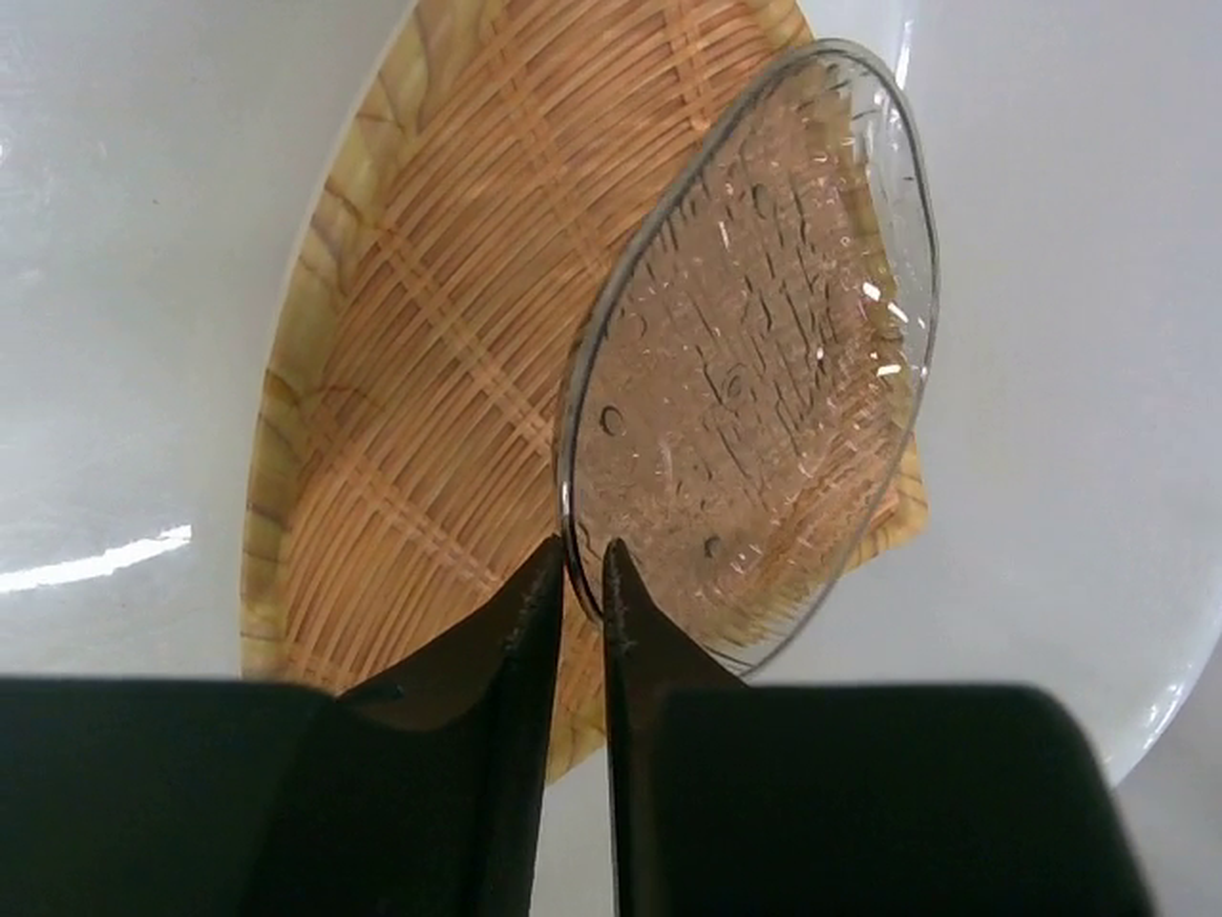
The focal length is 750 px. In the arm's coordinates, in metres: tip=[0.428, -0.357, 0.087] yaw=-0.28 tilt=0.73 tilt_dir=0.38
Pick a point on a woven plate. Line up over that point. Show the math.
Woven plate: at (421, 325)
Where the gripper would land: (475, 461)
Gap right in the image ≈ -0.013 m
Gap up in the image ≈ 0.037 m
Image right, in the arm's axes = (cos(yaw), sin(yaw)) = (cos(-0.28), sin(-0.28)) = (0.961, -0.276)
Image up, in the arm's axes = (-sin(yaw), cos(yaw)) = (0.276, 0.961)
Move = gap right × image right + gap up × image up = -0.013 × (0.961, -0.276) + 0.037 × (0.276, 0.961) = (-0.002, 0.039) m
New position = tip + move = (0.428, -0.357) + (-0.002, 0.039) = (0.426, -0.318) m
Length of the move = √((-0.002)² + 0.039²) = 0.039 m
Lined up before moving (within 0.02 m)? 0.039 ≥ 0.02, so no
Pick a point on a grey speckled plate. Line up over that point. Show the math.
Grey speckled plate: at (764, 363)
Where the gripper would land: (475, 461)
Gap right in the image ≈ 0.075 m
Gap up in the image ≈ 0.016 m
Image right, in the arm's axes = (cos(yaw), sin(yaw)) = (cos(-0.28), sin(-0.28)) = (0.961, -0.276)
Image up, in the arm's axes = (-sin(yaw), cos(yaw)) = (0.276, 0.961)
Move = gap right × image right + gap up × image up = 0.075 × (0.961, -0.276) + 0.016 × (0.276, 0.961) = (0.076, -0.005) m
New position = tip + move = (0.428, -0.357) + (0.076, -0.005) = (0.504, -0.362) m
Length of the move = √(0.076² + (-0.005)²) = 0.076 m
Lined up before moving (within 0.02 m)? 0.076 ≥ 0.02, so no
